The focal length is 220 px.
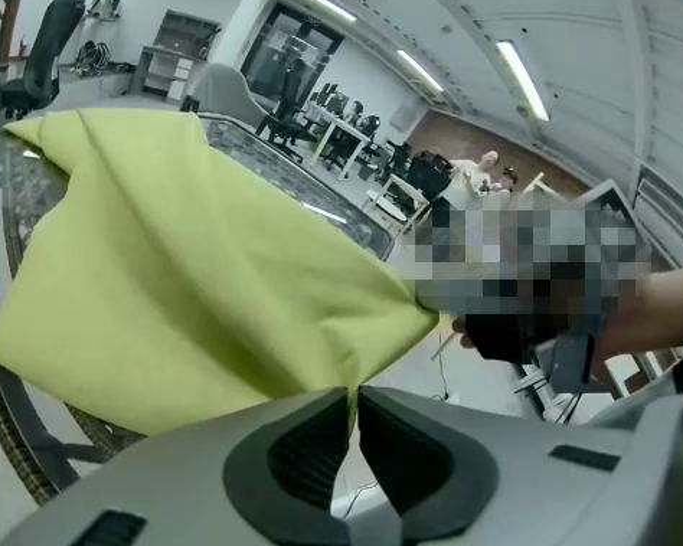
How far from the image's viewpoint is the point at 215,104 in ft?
3.028

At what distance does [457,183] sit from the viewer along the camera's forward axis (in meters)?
2.555

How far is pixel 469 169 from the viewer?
2409 mm

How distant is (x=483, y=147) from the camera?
3763 millimetres

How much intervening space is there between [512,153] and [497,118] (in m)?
1.122

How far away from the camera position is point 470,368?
1729mm

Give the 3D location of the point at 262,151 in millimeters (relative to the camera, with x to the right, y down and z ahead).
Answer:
(-201, -310, 506)

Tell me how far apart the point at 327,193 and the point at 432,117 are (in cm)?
666.9

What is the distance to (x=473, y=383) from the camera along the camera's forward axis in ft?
5.255

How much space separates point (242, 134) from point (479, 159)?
4947mm

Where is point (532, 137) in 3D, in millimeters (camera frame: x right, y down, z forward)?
(3377, -2510, 2762)

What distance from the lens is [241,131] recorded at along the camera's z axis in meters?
0.531

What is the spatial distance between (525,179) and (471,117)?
7.771 ft

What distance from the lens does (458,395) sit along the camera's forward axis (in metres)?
1.412

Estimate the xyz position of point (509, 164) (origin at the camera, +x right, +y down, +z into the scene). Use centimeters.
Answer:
(313.6, -210.2, 325.2)

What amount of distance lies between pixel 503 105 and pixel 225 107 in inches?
186.58

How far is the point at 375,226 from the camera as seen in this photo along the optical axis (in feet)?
1.688

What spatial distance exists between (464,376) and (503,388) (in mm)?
771
